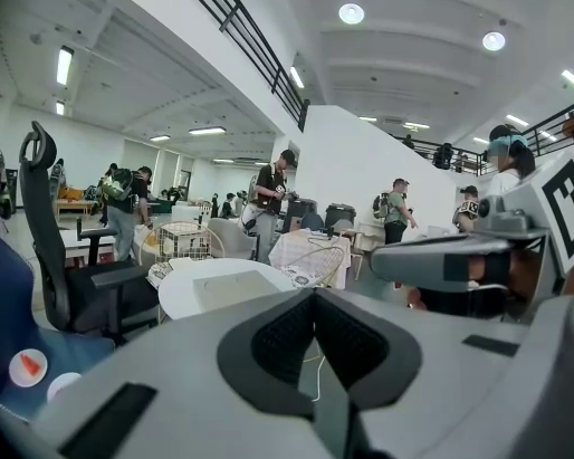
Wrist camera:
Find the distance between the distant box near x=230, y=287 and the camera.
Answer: The camera is 53.4 cm from the distant box near x=230, y=287.
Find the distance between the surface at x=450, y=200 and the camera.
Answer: The camera is 277.3 cm from the surface at x=450, y=200.
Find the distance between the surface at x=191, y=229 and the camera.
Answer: The camera is 199.6 cm from the surface at x=191, y=229.
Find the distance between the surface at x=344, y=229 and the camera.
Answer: The camera is 271.8 cm from the surface at x=344, y=229.
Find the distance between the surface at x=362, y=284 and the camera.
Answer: The camera is 227.7 cm from the surface at x=362, y=284.
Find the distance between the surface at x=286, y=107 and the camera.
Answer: The camera is 326.4 cm from the surface at x=286, y=107.
